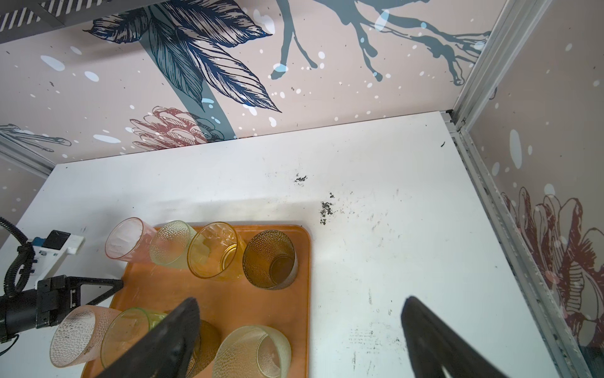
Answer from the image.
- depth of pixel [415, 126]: 49.0 centimetres
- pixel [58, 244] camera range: 37.3 centimetres
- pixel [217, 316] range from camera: 36.9 centimetres
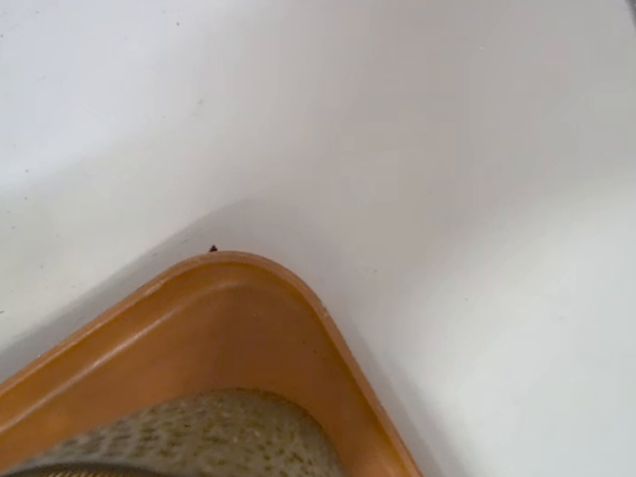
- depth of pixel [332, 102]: 19.6 centimetres
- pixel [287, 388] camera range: 18.1 centimetres
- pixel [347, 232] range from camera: 18.9 centimetres
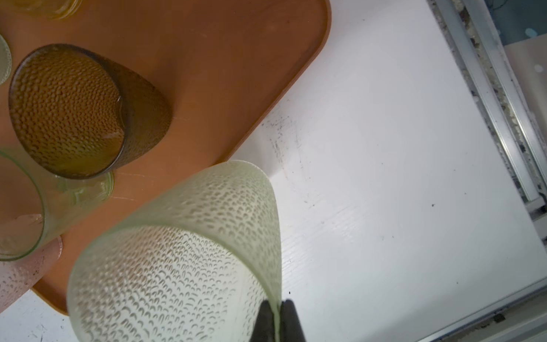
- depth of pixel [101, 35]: 21.5 centimetres
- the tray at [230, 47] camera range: 20.9 centimetres
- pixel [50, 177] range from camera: 16.3 centimetres
